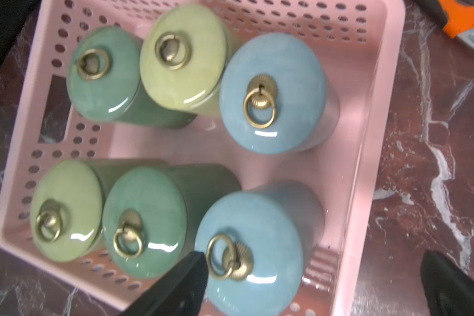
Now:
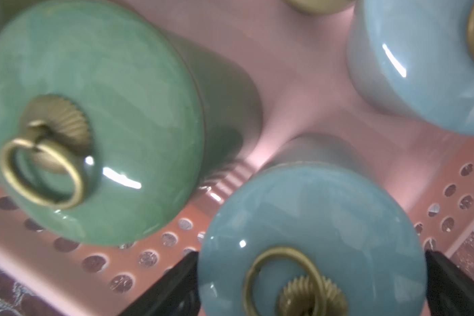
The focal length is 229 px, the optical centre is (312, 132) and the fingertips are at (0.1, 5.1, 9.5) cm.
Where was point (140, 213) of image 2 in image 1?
[165, 254]
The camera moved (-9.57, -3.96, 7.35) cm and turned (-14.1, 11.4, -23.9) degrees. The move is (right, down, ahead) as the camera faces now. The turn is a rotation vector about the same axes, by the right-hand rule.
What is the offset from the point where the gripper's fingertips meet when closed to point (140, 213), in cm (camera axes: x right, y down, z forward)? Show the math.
In image 1: (165, 254)
Lens distortion: small, but non-square pixels can throw off triangulation
Depth ≈ 7.6 cm
Right of the camera ≈ -5.7 cm
Down from the camera ≈ 2.5 cm
Offset = (right, down, depth) - fingertips = (-5.7, 2.5, 7.6) - (0.1, 5.1, 9.5) = (-5.8, -2.6, -1.9) cm
Would closing now pinch that exact spot? no
